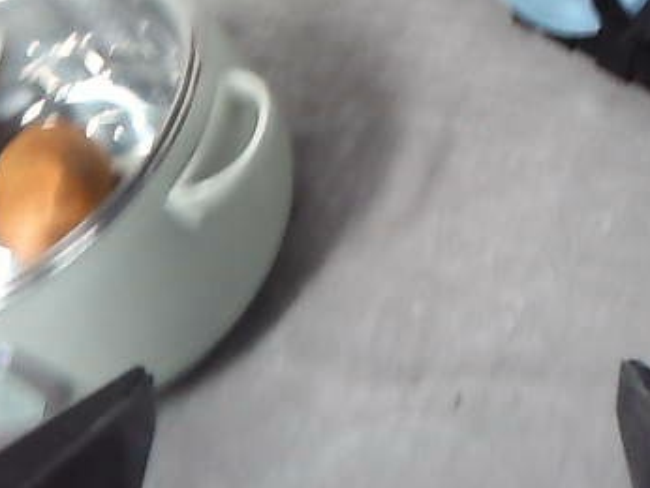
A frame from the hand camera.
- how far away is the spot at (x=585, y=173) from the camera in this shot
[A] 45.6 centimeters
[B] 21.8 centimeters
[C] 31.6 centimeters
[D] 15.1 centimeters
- A
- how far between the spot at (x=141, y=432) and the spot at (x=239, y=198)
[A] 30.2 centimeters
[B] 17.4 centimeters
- A
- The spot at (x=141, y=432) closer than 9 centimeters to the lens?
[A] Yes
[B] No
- B
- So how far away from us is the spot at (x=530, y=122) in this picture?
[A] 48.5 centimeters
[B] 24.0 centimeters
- A
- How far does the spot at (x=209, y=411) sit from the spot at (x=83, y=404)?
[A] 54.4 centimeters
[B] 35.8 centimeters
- B
